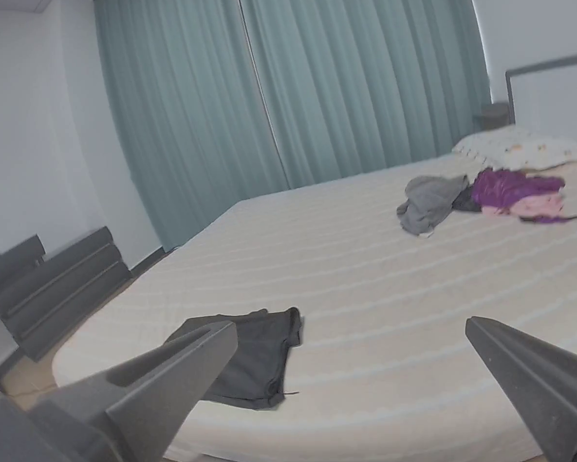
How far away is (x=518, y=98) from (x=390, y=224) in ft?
4.10

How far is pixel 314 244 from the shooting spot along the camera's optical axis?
0.83m

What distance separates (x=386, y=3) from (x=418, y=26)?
283mm

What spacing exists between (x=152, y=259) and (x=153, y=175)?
2.799 ft

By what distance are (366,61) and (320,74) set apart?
0.35 metres

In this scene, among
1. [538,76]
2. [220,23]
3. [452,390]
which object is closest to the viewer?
[452,390]

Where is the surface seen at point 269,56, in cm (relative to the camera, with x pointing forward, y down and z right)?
(162.6, -126.8, -19.6)

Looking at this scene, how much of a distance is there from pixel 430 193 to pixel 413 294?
1.165ft

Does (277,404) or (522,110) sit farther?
(522,110)

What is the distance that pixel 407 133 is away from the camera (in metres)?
1.61

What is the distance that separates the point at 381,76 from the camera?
4.873 feet

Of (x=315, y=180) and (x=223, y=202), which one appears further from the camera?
(x=223, y=202)

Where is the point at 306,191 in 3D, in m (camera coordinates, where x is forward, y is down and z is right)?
(1.542, -0.242, 0.108)

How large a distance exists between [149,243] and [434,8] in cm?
327.9

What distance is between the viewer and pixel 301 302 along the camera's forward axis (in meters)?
0.58

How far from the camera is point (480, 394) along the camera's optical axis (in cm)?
24.2

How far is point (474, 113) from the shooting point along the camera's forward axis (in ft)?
4.67

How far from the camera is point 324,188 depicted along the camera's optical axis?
4.852 feet

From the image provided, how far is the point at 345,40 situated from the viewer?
143.4cm

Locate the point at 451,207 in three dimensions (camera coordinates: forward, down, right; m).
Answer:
(0.693, -0.065, 0.515)

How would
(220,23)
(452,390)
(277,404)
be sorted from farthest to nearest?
(220,23)
(277,404)
(452,390)

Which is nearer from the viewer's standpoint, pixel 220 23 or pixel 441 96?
pixel 441 96

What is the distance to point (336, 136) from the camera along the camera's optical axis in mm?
1768
